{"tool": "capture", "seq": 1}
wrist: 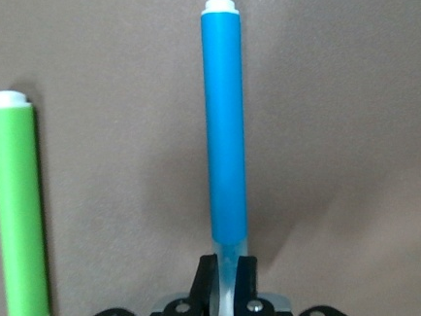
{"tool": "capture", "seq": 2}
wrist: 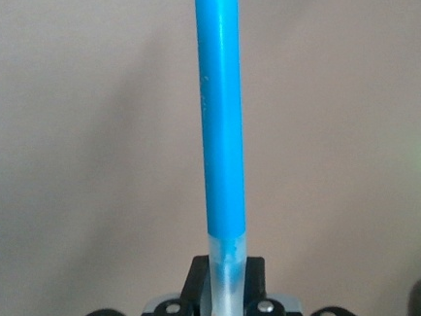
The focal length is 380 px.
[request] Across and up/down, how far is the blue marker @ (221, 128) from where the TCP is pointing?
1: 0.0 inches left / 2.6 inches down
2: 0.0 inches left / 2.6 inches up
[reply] 2
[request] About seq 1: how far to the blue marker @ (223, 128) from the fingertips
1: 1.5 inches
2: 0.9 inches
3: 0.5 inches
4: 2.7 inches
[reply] 4
